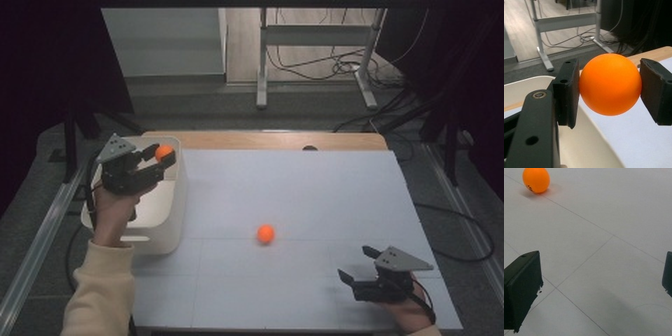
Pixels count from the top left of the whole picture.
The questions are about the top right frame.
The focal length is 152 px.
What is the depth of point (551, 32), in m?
2.394
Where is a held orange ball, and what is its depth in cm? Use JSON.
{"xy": [610, 84], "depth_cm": 10.1}
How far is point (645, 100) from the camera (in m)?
0.106
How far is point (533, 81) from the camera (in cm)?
22.6
